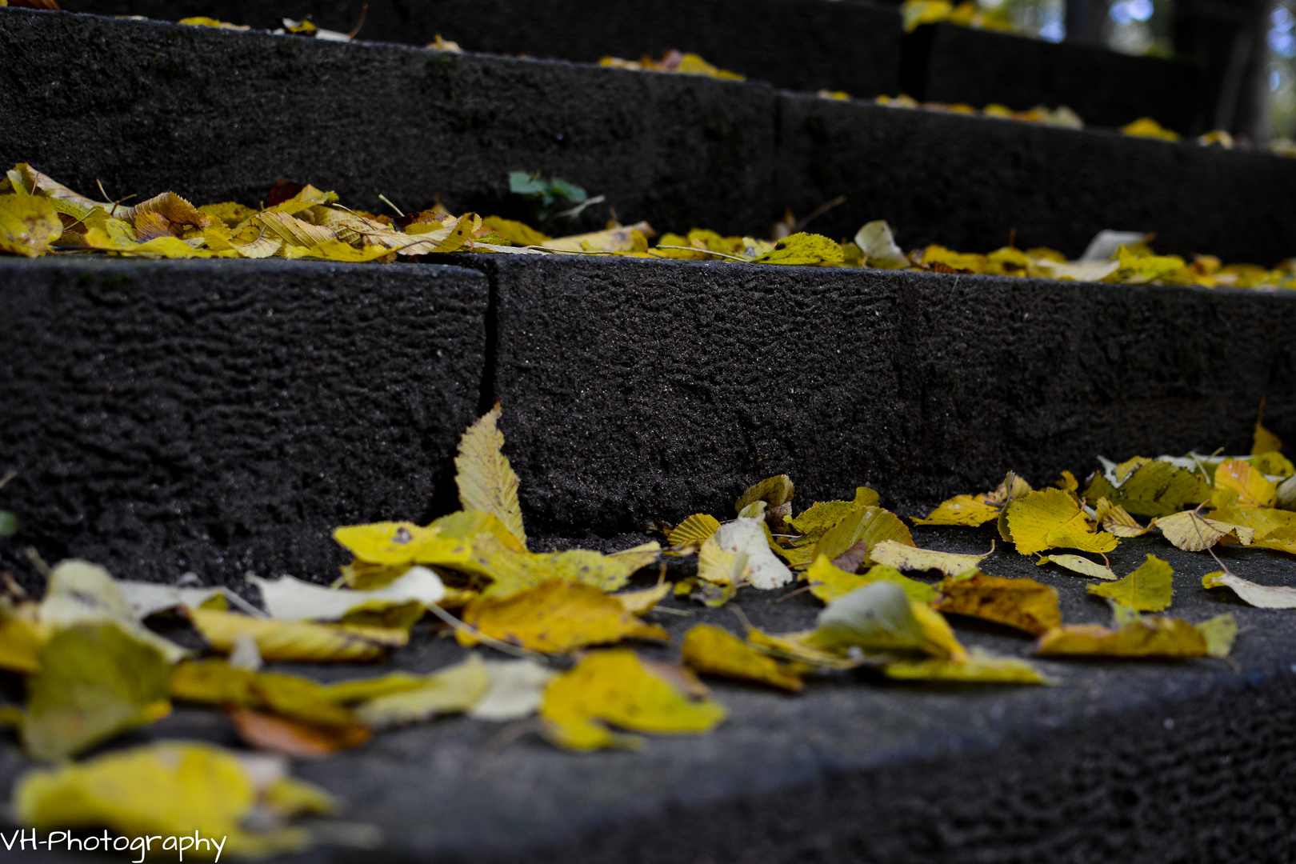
The dark stone block seen at (1046,78) lies at roughly 2.06 metres from the camera.
